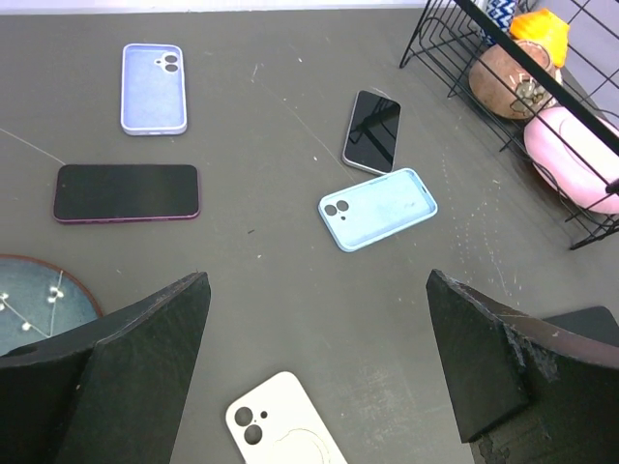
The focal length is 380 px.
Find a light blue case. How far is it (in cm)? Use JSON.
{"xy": [377, 208], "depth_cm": 48.5}
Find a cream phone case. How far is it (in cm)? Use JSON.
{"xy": [276, 425], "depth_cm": 34.4}
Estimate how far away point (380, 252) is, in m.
0.461
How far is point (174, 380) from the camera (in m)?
0.114
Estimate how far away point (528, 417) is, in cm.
7.8
